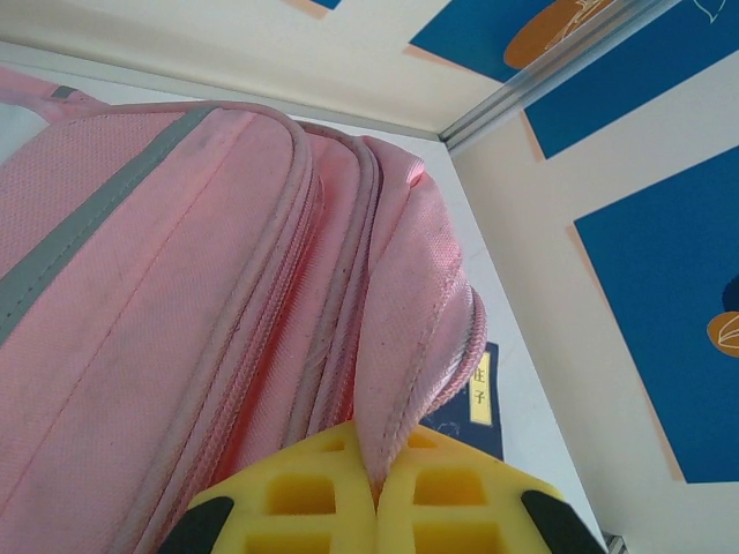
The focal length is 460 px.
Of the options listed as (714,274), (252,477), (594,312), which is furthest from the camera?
(594,312)

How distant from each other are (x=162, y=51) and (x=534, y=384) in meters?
0.66

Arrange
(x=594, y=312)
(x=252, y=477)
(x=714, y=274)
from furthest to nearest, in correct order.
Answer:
(x=594, y=312) → (x=714, y=274) → (x=252, y=477)

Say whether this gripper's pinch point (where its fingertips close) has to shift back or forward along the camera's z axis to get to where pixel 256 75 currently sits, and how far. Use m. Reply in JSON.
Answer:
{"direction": "forward", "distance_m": 0.431}

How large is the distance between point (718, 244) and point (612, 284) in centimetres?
14.3

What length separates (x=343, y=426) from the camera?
0.09 m

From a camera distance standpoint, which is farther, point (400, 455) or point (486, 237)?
point (486, 237)

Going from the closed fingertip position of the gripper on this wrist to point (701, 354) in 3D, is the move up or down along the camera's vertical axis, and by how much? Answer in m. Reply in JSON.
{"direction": "down", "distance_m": 0.074}

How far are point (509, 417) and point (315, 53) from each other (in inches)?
21.13

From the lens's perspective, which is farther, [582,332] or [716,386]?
[582,332]

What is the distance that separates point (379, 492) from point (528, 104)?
0.81 meters

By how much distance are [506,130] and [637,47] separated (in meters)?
0.22

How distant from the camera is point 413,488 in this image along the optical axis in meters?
0.07

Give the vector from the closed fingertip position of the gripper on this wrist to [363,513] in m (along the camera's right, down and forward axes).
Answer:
(-0.002, -0.004, -0.034)

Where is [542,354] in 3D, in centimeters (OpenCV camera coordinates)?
(29.6, 13.5, 77.8)

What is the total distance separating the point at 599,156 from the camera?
690 mm

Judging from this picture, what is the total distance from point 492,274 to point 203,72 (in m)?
0.51

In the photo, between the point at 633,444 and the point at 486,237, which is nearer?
the point at 633,444

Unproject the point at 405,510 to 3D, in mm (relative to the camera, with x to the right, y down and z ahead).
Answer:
(5, 31, 60)

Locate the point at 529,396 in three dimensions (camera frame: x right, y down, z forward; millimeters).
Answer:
(241, 182, 686)

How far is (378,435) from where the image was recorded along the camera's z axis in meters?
0.07

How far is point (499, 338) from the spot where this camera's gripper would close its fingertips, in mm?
629

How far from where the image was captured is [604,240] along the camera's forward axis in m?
0.70

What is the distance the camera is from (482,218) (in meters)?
0.83

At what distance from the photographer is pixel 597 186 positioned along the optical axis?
696 millimetres

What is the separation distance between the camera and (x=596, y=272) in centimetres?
70.8

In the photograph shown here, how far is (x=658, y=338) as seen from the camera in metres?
0.66
